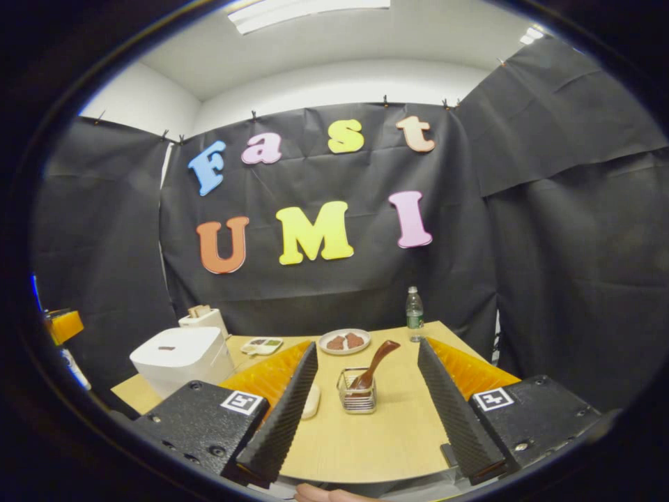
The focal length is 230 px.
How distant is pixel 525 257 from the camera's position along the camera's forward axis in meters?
0.69

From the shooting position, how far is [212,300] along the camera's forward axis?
3.268 feet

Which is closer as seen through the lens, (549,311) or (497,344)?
(549,311)

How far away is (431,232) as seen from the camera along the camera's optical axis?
3.268ft

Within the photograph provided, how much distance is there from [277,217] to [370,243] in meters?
0.47

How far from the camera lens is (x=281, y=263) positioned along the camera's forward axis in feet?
3.43

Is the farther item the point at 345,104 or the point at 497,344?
the point at 345,104

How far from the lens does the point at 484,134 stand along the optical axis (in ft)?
2.76

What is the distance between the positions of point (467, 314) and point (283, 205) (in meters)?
1.11

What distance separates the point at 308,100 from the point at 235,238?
106.4 cm

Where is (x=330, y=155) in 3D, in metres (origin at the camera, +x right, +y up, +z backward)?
(-0.034, 0.573, -1.087)

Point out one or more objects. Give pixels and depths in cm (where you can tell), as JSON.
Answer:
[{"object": "bottle", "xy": [413, 316], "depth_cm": 69.7}, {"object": "rice cooker", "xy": [181, 359]}, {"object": "wooden spoon", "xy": [375, 363], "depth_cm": 39.1}, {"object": "small tray", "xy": [262, 345], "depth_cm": 80.6}, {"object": "wire chopstick holder", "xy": [357, 394]}]

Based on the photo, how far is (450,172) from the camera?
1000mm

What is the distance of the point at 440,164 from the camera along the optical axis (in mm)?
987

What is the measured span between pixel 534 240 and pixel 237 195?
1.39 m

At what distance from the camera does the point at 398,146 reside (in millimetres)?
1064

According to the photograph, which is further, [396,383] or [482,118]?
[482,118]

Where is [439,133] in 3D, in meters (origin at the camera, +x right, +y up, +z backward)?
(0.578, 0.783, -1.025)
